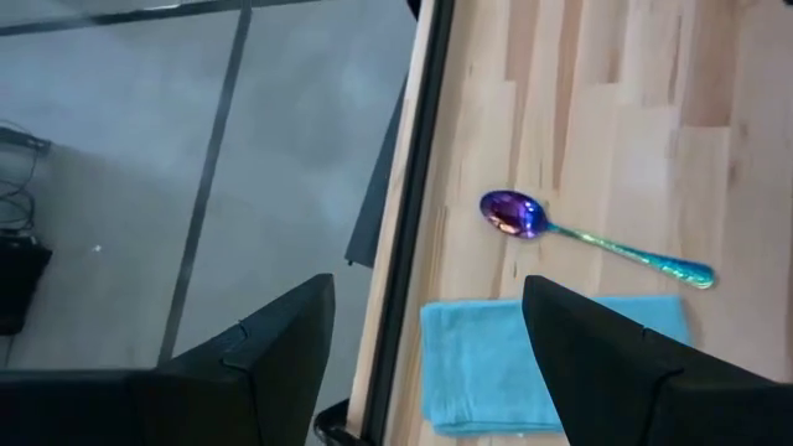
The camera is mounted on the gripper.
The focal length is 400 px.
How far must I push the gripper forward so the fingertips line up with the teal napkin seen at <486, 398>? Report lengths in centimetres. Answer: 20.5 cm along the approach axis.
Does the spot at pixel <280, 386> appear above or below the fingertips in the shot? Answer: The spot at pixel <280, 386> appears below the fingertips in the shot.
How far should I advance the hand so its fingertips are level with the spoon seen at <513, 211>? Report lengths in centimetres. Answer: Roughly 27.0 cm.
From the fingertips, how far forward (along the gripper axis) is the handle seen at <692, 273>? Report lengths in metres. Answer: 0.212 m in the pointing direction.
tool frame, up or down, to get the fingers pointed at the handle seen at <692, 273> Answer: In the gripper's own frame, the vertical direction toward the handle seen at <692, 273> is down.
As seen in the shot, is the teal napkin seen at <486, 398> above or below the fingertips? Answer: In the shot, the teal napkin seen at <486, 398> is below the fingertips.
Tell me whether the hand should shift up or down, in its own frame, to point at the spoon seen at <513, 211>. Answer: In the gripper's own frame, the vertical direction toward the spoon seen at <513, 211> is down.
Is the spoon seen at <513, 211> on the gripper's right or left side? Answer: That's right.
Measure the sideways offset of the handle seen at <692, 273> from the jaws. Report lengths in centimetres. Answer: 24.1 cm to the right.
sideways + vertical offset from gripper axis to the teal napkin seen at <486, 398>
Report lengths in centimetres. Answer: Shift 7.2 cm to the right and 22.7 cm down.
